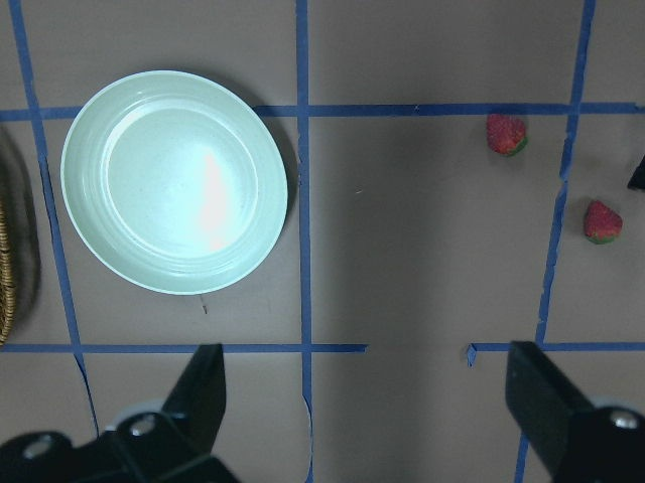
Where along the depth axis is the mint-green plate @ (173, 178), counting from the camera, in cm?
~42.7 centimeters
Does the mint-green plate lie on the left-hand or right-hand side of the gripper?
left
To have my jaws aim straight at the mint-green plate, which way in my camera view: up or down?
up
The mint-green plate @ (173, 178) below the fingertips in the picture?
no
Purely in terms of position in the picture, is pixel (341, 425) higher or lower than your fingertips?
lower
